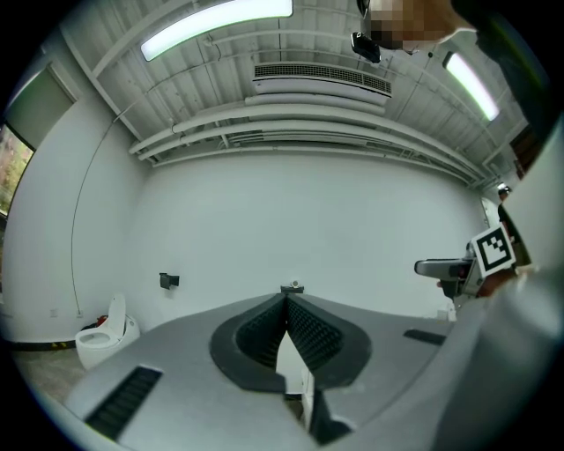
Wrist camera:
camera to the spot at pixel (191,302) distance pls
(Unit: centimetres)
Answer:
~94 cm
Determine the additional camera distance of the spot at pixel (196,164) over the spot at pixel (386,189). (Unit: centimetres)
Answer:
~27 cm
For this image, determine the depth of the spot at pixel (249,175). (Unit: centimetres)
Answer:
~134 cm
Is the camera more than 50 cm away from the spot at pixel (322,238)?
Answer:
yes
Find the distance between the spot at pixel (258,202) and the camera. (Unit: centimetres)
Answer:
~123 cm
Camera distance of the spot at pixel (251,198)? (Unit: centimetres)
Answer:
~125 cm
